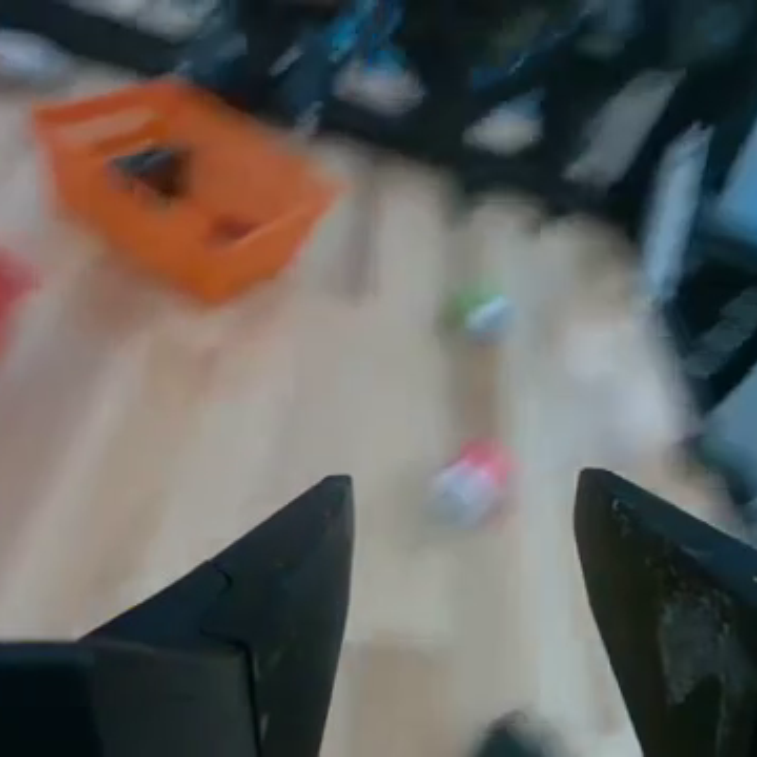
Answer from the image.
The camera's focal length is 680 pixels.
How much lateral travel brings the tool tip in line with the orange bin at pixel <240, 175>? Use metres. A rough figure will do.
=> It comes to 0.12 m to the left.
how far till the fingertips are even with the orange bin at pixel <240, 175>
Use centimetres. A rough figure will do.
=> Around 37 cm to go.
